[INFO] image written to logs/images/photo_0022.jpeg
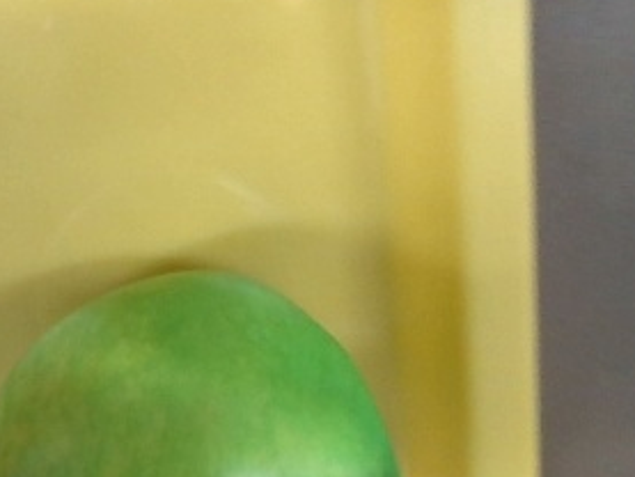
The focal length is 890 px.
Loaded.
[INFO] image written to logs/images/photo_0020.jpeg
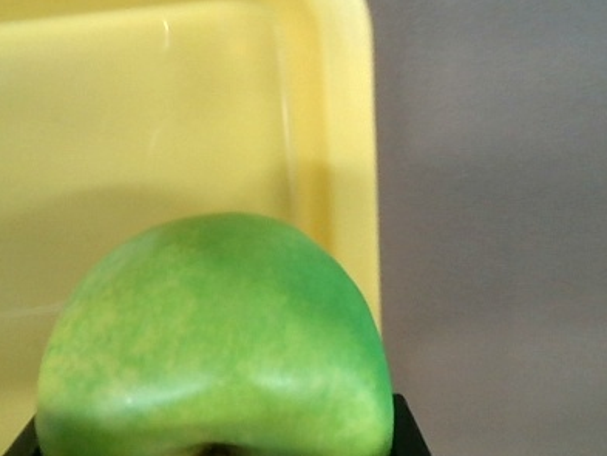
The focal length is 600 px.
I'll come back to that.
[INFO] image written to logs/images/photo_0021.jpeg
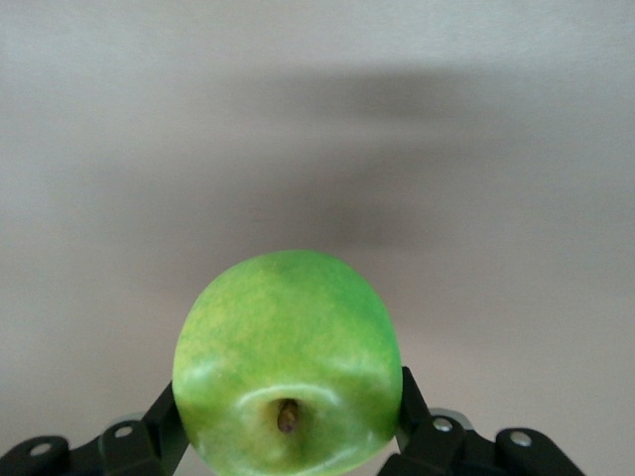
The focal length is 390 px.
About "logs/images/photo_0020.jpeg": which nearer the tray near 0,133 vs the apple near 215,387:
The apple.
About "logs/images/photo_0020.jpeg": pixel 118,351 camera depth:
4 in.
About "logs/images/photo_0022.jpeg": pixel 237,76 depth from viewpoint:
7 in.
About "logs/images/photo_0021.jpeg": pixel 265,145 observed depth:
13 in.
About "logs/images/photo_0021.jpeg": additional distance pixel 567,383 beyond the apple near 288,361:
9 in.
